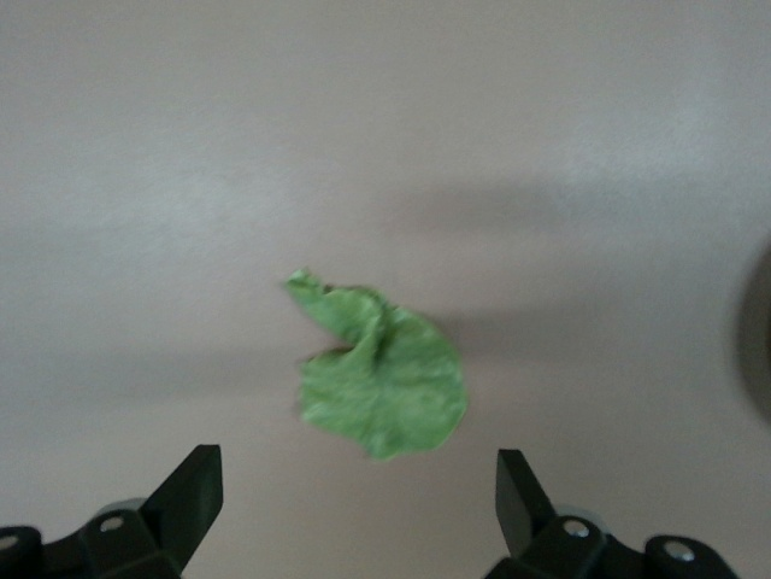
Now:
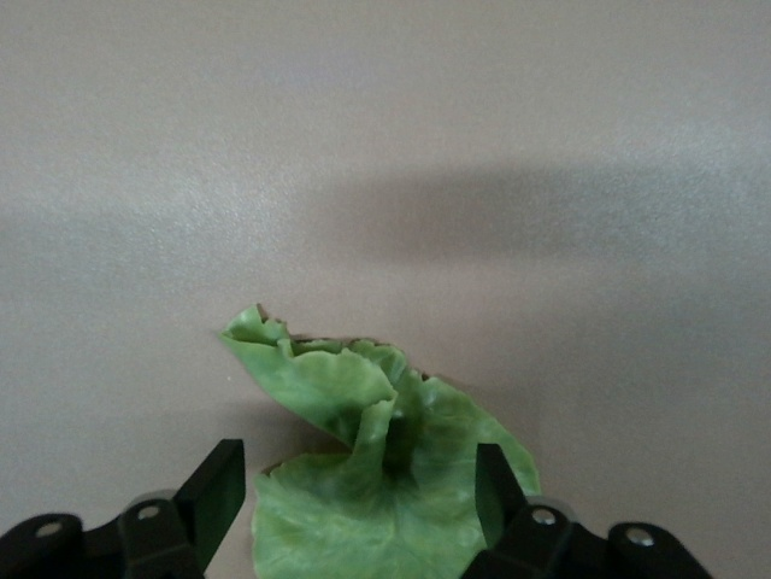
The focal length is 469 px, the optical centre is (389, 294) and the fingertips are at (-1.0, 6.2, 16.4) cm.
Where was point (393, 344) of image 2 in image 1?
[379, 288]
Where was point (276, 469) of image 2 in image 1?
[312, 361]
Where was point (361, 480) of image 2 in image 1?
[361, 364]
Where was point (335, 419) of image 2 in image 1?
[346, 329]
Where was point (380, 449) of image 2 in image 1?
[371, 347]
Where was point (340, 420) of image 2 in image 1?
[349, 330]
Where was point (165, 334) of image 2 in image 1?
[250, 284]
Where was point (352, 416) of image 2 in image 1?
[356, 328]
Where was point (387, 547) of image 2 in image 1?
[375, 401]
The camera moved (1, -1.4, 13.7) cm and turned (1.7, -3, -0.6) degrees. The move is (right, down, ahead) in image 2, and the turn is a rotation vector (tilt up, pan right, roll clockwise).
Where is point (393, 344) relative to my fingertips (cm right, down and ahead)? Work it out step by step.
Match in image 1: (379, 288)
Lens distortion: small
Without the rotation = (379, 288) rotated by (-1.7, 3, 0.6) degrees = (404, 302)
Shift in y = 302 - 344 = -42 px
Pixels from centre = 302 - 294 = 8 px
Depth = (focal length * move down - pixels from centre * move ahead) / shift = (469 * (-1.4) - 8 * 13.7) / (-42) = (-656.6 - 109.6) / (-42) = -766.2 / (-42) = 18.2 cm
Right of the camera = (x - centre x) * depth / focal length = (393 - 389) * 18.2 / 469 = 0.2 cm
Down from the camera = (y - centre y) * depth / focal length = (344 - 294) * 18.2 / 469 = 1.9 cm
Offset = (right, down, depth) - fingertips = (0.2, 1.9, 18.2) - (-1.0, 6.2, 16.4) = (1.2, -4.3, 1.8) cm
Would closing now pinch that exact spot? no
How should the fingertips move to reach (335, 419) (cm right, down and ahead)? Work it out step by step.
Match in image 1: (346, 329)
Lens distortion: small
Without the rotation = (346, 329) rotated by (-1.7, 3, 0.6) degrees = (370, 343)
Shift in y = 343 - 419 = -76 px
Pixels from centre = 343 - 294 = 49 px
Depth = (focal length * move down - pixels from centre * move ahead) / shift = (469 * (-1.4) - 49 * 13.7) / (-76) = (-656.6 - 671.3) / (-76) = -1327.9 / (-76) = 17.5 cm
Right of the camera = (x - centre x) * depth / focal length = (335 - 389) * 17.5 / 469 = -2.0 cm
Down from the camera = (y - centre y) * depth / focal length = (419 - 294) * 17.5 / 469 = 4.7 cm
Offset = (right, down, depth) - fingertips = (-2.0, 4.7, 17.5) - (-1.0, 6.2, 16.4) = (-1.0, -1.5, 1.1) cm
Would closing now pinch that exact spot? maybe
